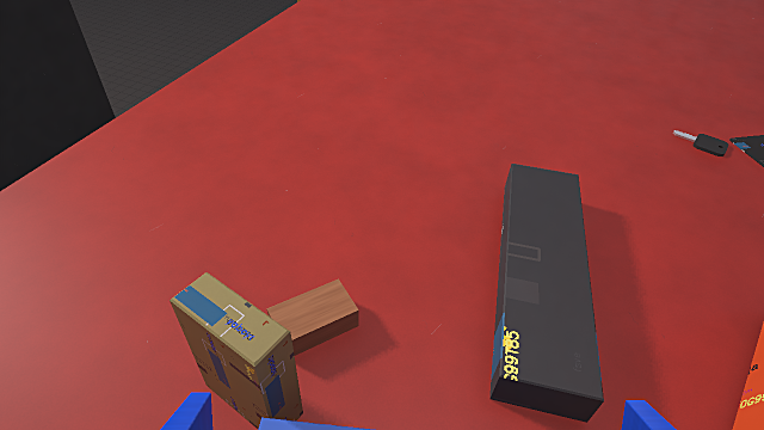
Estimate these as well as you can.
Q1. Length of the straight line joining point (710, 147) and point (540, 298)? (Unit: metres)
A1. 0.27 m

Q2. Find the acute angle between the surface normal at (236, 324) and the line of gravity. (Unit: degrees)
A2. 0°

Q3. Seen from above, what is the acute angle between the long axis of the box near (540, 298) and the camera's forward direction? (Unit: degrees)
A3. 11°

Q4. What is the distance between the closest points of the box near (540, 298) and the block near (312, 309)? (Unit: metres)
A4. 0.07 m

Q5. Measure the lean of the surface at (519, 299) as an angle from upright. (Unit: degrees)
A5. 90°

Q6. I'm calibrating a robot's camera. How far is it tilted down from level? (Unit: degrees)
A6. 43°

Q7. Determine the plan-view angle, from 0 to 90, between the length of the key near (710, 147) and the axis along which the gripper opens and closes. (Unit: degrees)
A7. 38°

